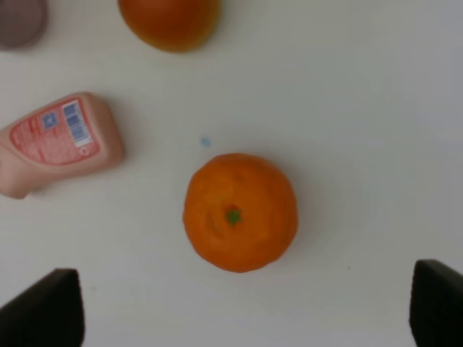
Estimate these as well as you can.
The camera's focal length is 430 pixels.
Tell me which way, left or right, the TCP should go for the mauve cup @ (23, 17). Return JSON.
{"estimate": "left"}

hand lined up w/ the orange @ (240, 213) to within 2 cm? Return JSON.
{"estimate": false}

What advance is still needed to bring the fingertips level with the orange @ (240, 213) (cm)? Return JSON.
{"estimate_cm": 13.1}

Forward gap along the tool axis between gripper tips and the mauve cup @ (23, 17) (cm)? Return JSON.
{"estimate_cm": 23.0}

